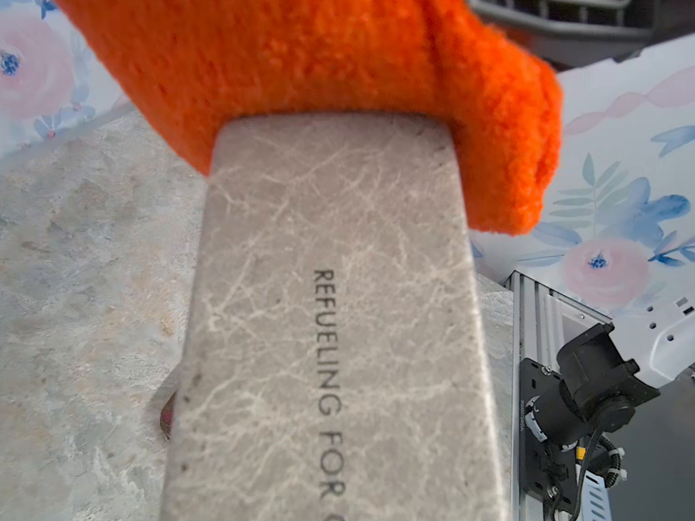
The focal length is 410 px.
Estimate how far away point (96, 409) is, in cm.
37.1
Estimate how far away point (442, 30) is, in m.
0.085
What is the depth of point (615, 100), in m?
0.548
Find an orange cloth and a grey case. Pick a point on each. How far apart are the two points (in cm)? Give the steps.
Orange cloth: at (320, 47), depth: about 8.9 cm
Grey case: at (332, 391), depth: about 8.6 cm
Difference in the image plane: about 7.0 cm
Depth difference = 8.9 - 8.6 = 0.3 cm
Straight-line distance = sqrt(difference in the image plane^2 + depth difference^2) = sqrt(7.0^2 + 0.3^2) = 7.0 cm
